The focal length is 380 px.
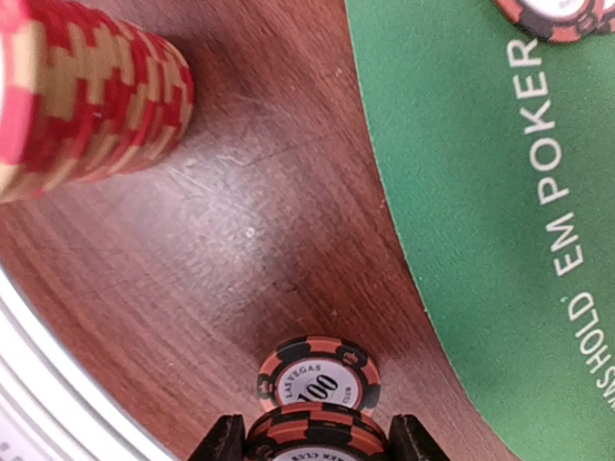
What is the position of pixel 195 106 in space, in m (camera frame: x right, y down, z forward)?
(-0.031, -0.034, 0.096)

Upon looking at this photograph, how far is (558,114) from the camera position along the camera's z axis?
0.09m

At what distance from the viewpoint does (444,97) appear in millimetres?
89

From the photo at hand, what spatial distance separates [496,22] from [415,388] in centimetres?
11.3

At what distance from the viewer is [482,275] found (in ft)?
0.33

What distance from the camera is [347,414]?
0.08 metres

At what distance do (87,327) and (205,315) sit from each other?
4.9cm

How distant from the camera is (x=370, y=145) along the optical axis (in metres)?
0.10

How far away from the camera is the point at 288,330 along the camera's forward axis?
11.0 cm

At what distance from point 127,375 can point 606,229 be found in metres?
0.17

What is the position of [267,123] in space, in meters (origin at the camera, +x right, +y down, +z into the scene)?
(-0.011, -0.028, 0.096)

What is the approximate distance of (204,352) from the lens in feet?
0.38

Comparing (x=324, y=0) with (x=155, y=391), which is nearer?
(x=324, y=0)

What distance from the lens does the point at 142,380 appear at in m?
0.12

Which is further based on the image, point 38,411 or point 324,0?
point 38,411

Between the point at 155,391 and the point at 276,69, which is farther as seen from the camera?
the point at 155,391

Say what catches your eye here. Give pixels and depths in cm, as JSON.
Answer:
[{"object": "round green felt mat", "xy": [484, 137], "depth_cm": 9.1}]

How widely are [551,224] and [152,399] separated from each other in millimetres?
146
